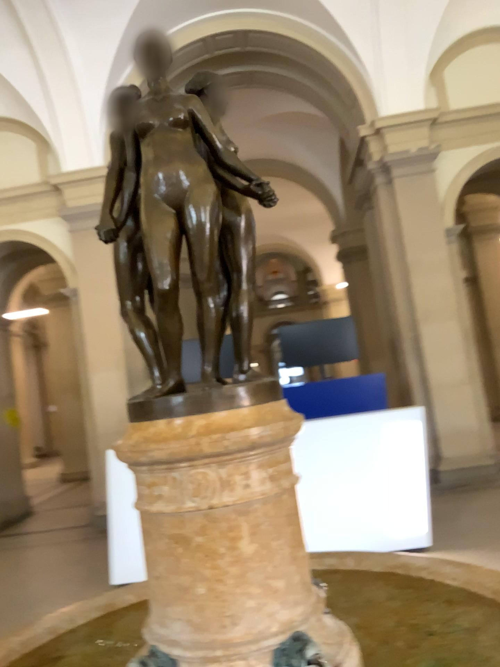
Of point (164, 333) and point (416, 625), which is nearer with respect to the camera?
point (164, 333)

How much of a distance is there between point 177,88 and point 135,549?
1705mm

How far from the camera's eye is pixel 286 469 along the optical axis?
1.45m

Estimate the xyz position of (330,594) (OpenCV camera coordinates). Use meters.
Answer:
(0.30, 0.99, 2.12)

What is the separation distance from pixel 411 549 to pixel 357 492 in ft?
8.10

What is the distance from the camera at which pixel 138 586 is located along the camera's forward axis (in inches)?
90.2

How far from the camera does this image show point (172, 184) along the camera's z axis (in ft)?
4.69

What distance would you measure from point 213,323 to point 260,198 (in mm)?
379

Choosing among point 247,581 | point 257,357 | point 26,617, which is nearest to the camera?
point 247,581

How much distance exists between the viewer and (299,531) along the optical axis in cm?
151

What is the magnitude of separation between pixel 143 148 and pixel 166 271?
358mm

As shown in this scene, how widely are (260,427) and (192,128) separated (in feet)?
2.69

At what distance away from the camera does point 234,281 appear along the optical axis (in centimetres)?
165

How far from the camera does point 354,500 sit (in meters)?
4.70

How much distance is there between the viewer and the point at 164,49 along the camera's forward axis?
1.50 meters

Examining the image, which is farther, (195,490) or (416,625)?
(416,625)

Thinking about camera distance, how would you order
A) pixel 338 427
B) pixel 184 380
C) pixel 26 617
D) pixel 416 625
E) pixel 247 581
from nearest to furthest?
pixel 247 581, pixel 184 380, pixel 416 625, pixel 26 617, pixel 338 427

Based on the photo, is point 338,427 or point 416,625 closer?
point 416,625

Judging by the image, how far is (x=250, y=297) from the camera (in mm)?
1665

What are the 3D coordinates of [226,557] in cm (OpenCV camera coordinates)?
(-6, 54, 135)

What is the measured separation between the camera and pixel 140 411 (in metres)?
1.49

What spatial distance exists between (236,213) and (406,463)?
360 centimetres

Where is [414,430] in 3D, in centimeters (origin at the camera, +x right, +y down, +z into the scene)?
(136, 82, 468)
